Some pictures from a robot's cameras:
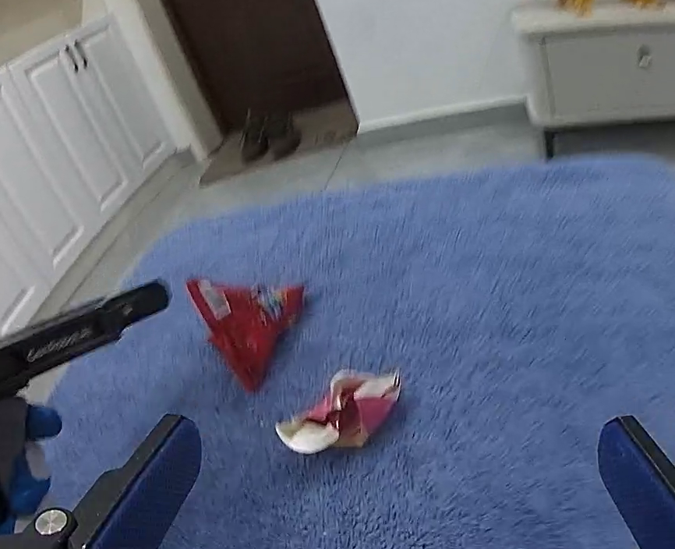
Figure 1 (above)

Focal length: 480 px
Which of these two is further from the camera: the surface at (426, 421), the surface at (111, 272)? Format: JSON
{"value": "surface at (111, 272)"}
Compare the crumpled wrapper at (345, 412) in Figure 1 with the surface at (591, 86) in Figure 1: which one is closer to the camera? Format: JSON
{"value": "crumpled wrapper at (345, 412) in Figure 1"}
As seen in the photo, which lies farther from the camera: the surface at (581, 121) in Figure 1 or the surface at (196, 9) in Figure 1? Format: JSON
{"value": "surface at (196, 9) in Figure 1"}
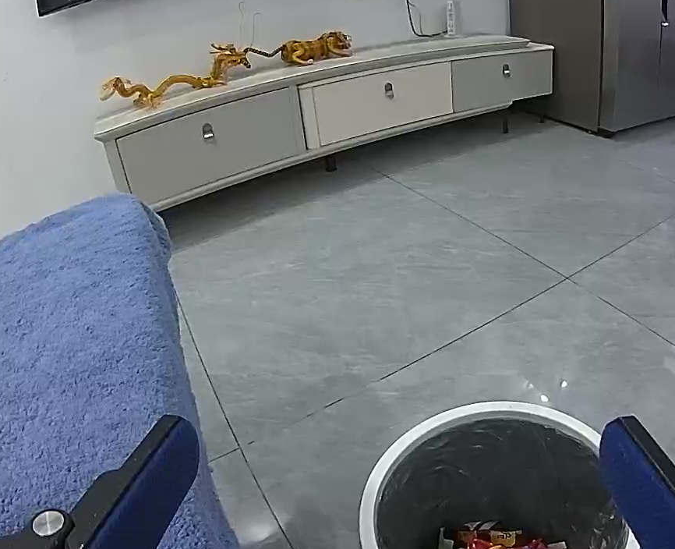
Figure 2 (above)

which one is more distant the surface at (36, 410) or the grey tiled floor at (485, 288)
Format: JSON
{"value": "grey tiled floor at (485, 288)"}
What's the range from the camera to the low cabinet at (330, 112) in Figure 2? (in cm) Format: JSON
{"value_cm": 152.4}
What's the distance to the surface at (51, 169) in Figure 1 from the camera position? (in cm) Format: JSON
{"value_cm": 161.9}
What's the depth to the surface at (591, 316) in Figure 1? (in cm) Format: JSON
{"value_cm": 25.5}
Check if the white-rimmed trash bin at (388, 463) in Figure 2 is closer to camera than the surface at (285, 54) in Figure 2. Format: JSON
{"value": true}
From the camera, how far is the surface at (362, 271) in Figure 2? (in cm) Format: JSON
{"value_cm": 116.9}
